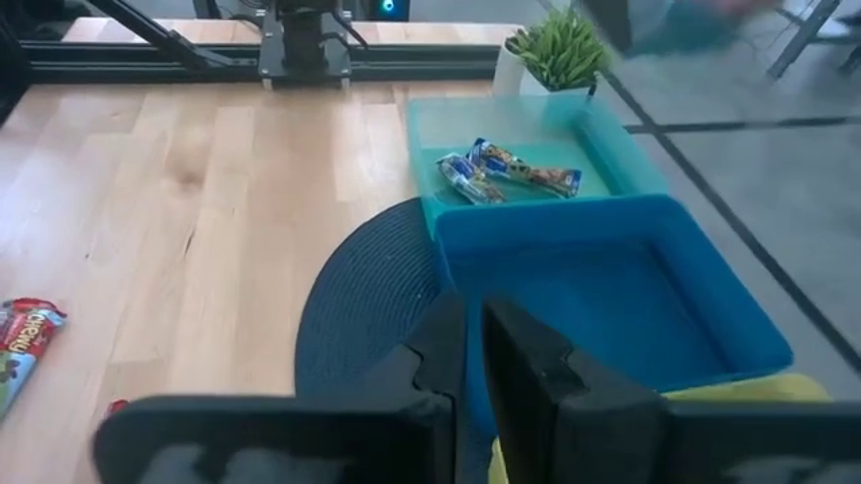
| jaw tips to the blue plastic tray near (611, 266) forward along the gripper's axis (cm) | 33.7 |
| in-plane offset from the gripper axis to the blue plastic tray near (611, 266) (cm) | right: 18.8; down: 13.9 |
